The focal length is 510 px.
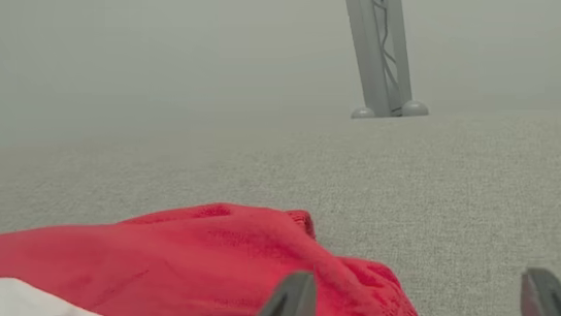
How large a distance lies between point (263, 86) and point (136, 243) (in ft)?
1.902

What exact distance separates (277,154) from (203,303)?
214 millimetres

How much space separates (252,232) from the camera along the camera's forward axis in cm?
20.4

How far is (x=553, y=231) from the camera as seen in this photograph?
0.242 m

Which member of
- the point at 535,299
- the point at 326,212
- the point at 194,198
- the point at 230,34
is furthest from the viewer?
the point at 230,34

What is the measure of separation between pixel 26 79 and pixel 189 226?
765mm

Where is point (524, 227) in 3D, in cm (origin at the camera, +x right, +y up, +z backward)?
(12.9, -3.7, -25.1)

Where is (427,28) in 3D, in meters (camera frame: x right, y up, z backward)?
(0.195, 0.174, -0.673)

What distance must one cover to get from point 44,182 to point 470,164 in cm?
32.6

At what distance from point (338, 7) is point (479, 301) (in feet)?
1.779

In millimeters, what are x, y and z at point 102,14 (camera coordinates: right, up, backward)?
(-236, 194, -798)

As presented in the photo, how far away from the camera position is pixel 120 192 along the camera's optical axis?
39.3cm

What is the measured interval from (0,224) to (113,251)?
0.210 metres

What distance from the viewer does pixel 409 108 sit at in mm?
738

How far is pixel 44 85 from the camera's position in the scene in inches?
35.00

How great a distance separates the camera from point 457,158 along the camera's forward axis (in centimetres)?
33.5

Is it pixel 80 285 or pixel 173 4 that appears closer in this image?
pixel 80 285

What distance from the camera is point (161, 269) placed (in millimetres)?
206

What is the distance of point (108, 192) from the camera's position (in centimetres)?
39.8

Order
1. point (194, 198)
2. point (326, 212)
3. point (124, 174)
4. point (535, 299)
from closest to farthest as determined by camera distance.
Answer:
point (535, 299) → point (326, 212) → point (194, 198) → point (124, 174)

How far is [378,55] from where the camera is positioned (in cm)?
71.0

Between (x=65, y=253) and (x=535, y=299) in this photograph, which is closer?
(x=535, y=299)

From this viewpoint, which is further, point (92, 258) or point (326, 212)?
point (326, 212)
